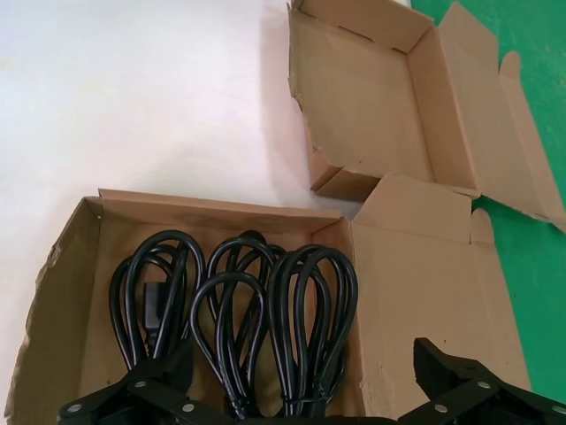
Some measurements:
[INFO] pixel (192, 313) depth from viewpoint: 22.4 cm
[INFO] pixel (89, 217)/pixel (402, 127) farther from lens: pixel (402, 127)
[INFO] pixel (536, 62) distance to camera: 60.8 cm
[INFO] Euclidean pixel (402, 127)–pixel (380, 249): 20.1 cm
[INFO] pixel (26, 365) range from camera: 17.9 cm
